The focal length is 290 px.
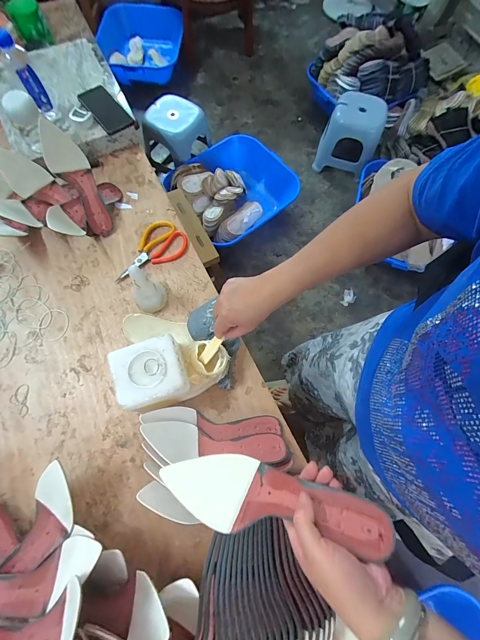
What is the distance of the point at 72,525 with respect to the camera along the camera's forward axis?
478 mm

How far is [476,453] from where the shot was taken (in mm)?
198

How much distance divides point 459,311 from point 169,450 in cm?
45.7

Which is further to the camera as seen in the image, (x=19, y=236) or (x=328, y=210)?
(x=328, y=210)

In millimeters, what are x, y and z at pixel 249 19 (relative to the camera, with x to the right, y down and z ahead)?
(59, -1951, 1901)

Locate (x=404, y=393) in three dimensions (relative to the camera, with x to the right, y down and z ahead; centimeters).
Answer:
(15.9, 7.1, 28.3)

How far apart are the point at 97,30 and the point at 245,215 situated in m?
1.856

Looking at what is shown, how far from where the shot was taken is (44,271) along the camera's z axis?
0.677 m

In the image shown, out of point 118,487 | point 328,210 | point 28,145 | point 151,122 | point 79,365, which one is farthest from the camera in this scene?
point 328,210

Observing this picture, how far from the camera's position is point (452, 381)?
210 millimetres

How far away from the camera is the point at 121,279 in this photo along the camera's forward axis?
67.2 centimetres

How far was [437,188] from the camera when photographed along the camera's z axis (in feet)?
0.973

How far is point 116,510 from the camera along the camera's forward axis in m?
0.525

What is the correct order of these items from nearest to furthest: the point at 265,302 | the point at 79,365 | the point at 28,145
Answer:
the point at 265,302 < the point at 79,365 < the point at 28,145

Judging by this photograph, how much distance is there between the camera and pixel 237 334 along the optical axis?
0.482m

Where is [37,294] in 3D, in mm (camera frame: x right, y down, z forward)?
(-454, -57, 656)

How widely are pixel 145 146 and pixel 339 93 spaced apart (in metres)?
1.141

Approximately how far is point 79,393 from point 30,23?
134.2cm

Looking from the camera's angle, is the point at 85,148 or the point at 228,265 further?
the point at 228,265

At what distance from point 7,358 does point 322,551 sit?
2.196ft

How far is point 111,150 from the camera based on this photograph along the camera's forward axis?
0.795 m

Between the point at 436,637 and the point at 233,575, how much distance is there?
29.8 cm

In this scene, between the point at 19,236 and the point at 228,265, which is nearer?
the point at 19,236
